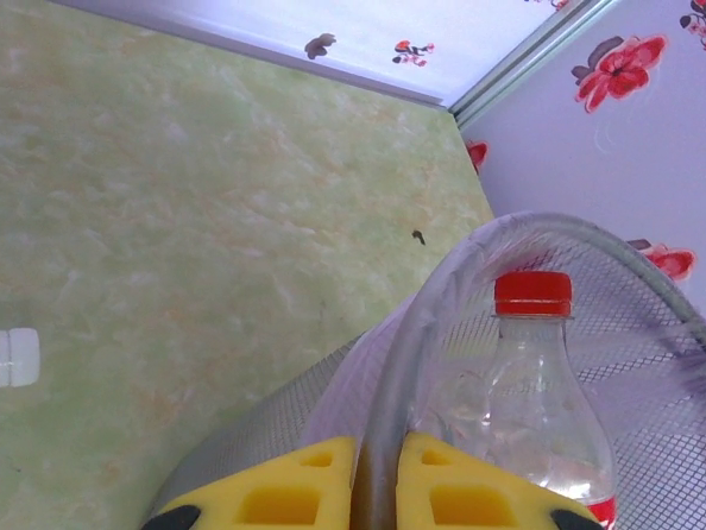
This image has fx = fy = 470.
1. What distance lies between the bottle near (540,392) and the tips of the gripper? Use mm. Reply in plain English.
Distance from the fingertips to the bottle near (540,392): 110 millimeters.
2. right of the claw: the bin near (688,345)? Reply YES or NO.
YES.
3. How far in front of the end effector tip, along its axis, is the bin near (688,345)? Use mm. Reply in plain English.
Along the tool axis, the bin near (688,345) sits beyond the tool tip by 123 millimeters.
